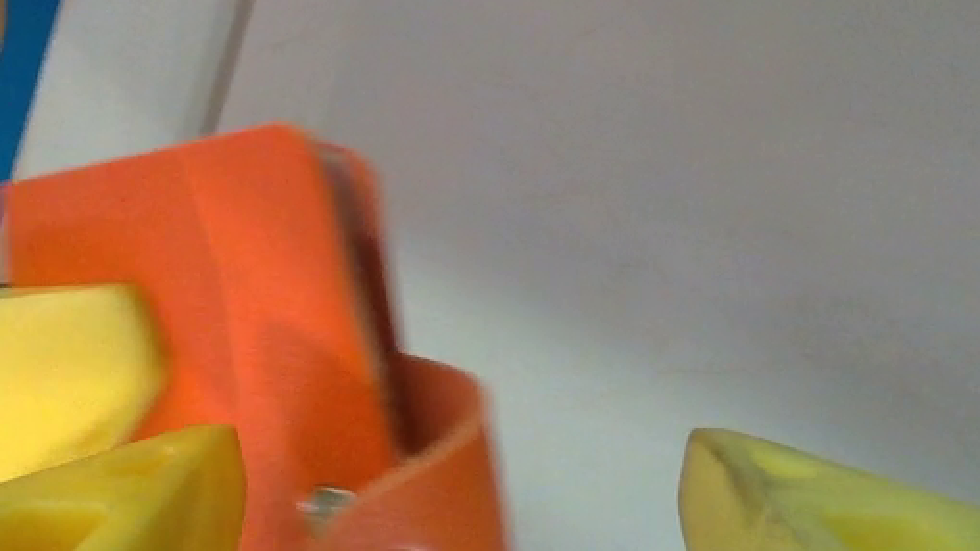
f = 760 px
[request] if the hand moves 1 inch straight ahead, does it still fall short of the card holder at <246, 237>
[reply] Nope.
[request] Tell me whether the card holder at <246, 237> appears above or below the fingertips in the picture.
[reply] In the picture, the card holder at <246, 237> is above the fingertips.
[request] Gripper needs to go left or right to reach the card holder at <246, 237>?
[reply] From what I can see, left.
